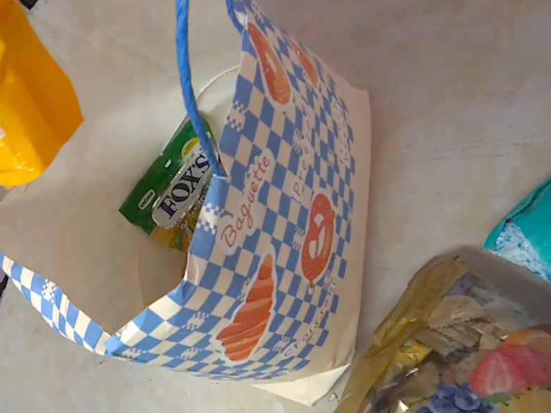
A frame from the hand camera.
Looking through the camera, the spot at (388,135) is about 19.4 inches away.
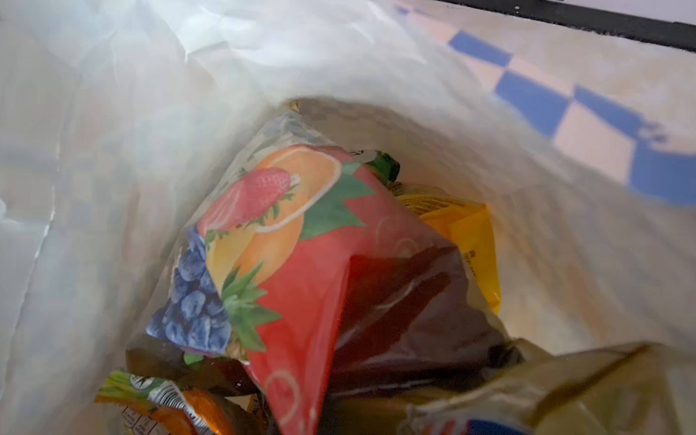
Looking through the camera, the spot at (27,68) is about 3.3 inches away.
